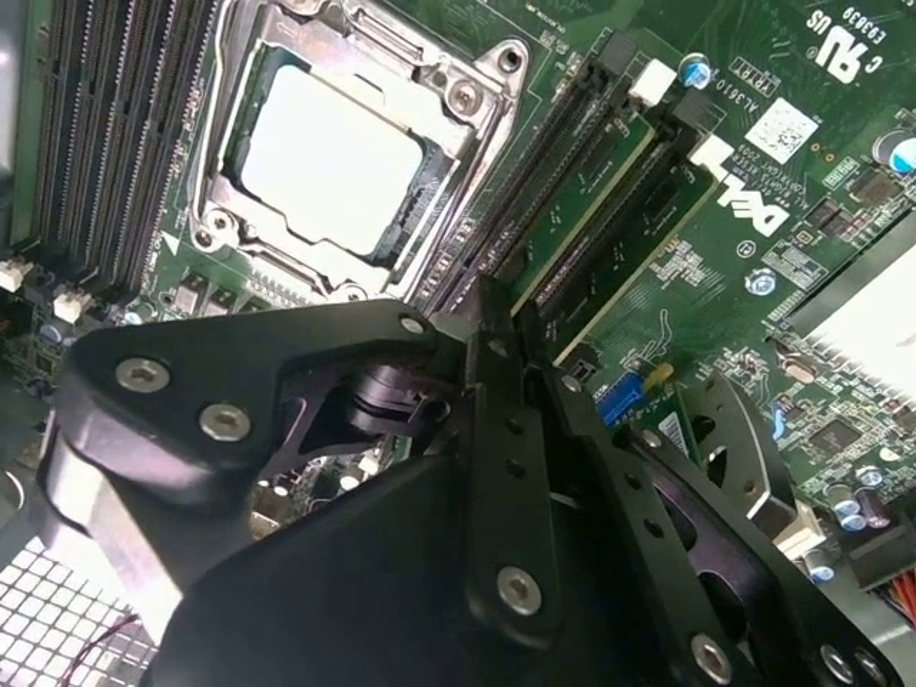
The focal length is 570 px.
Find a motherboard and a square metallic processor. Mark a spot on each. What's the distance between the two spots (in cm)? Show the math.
Motherboard: at (681, 175), depth ≈ 13.5 cm
Square metallic processor: at (325, 161), depth ≈ 15.4 cm
Gap across the image ≈ 9.0 cm
Depth gap = 15.4 - 13.5 = 1.9 cm
Total distance = sqrt(gap across the image^2 + depth gap^2) = sqrt(9.0^2 + 1.9^2) = 9.2 cm
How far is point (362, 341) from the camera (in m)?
0.105
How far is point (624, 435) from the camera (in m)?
0.122
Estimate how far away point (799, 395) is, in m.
0.181
